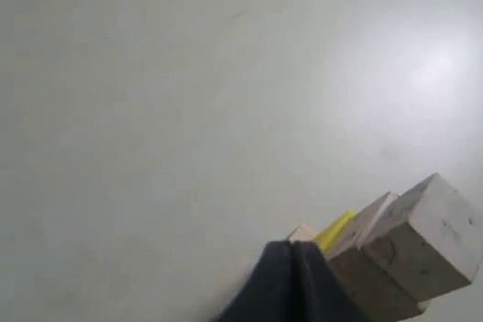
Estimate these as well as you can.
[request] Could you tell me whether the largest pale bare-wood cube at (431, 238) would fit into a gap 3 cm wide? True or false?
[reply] false
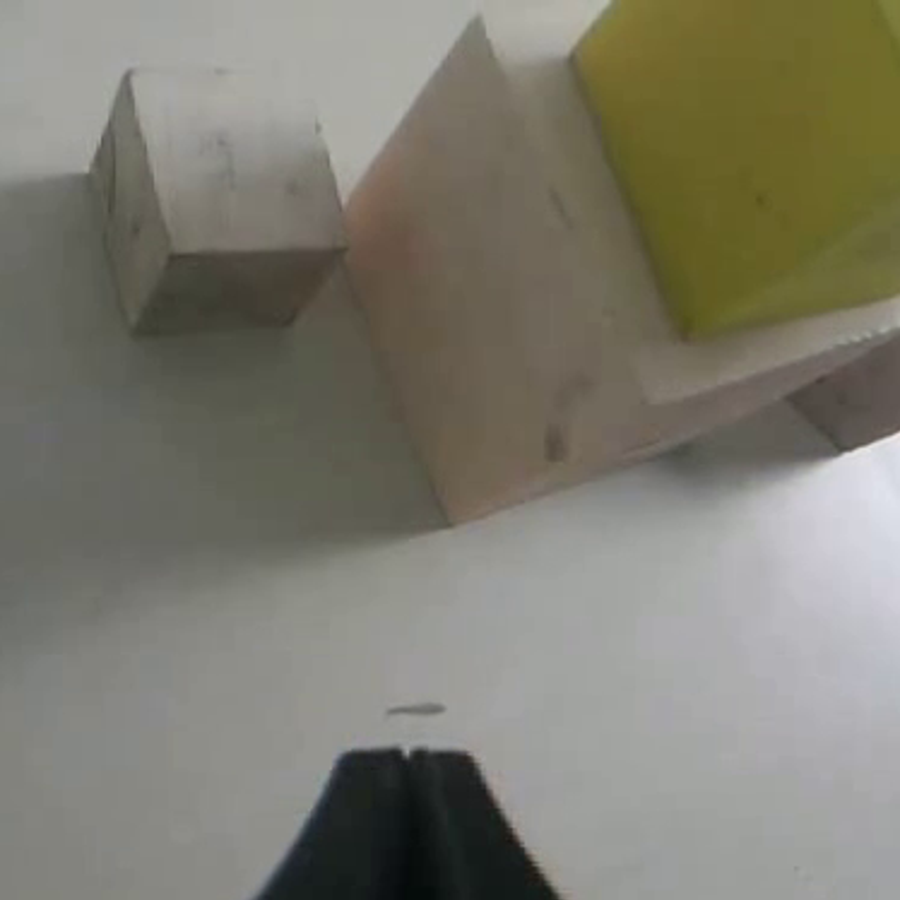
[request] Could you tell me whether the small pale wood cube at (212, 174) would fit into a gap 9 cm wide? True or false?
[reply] true
